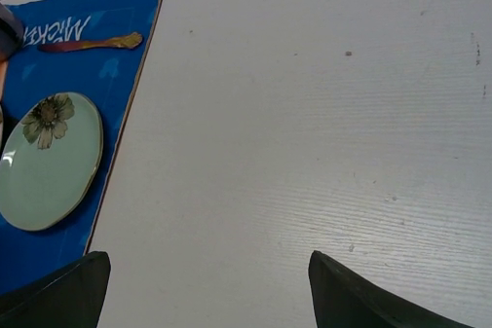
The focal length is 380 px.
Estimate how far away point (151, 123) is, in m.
0.472
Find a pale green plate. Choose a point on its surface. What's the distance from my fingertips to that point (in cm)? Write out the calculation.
Where the fingertips would meet: at (208, 262), depth ~ 14.9 cm
Pale green plate: at (50, 161), depth ~ 52.6 cm
Forward = object depth - fingertip depth = 52.6 - 14.9 = 37.7 cm
Right of the fingertips ~ -23.5 cm
Down from the fingertips ~ -9.8 cm
Straight-line distance = sqrt(forward**2 + right**2 + down**2) = sqrt(37.7**2 + (-23.5)**2 + (-9.8)**2) = 45.5 cm
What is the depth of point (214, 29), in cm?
46.4
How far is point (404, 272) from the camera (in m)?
0.311
